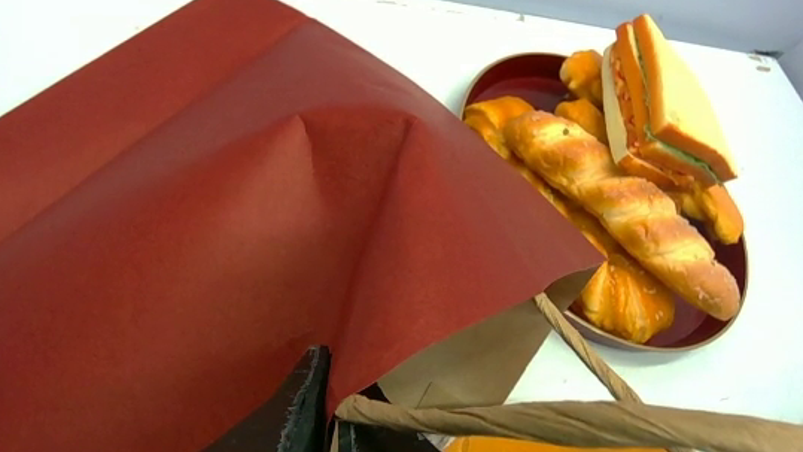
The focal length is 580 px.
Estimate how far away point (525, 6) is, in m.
0.65
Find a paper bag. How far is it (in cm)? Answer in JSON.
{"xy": [231, 196], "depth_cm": 20.9}
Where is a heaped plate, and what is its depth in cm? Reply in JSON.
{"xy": [529, 76], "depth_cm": 55.0}
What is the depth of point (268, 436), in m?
0.09
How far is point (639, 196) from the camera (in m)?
0.42
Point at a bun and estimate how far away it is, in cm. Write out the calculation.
Position in the image: (638, 214)
Edges: (523, 115), (738, 304)
Size in pixels = sqrt((738 - 523)**2 + (304 - 115)**2) = 286 px
True size ~ 21.3 cm
Distance from the camera = focal length * true size / size in pixels = 580 * 21.3 / 286 = 43.2 cm
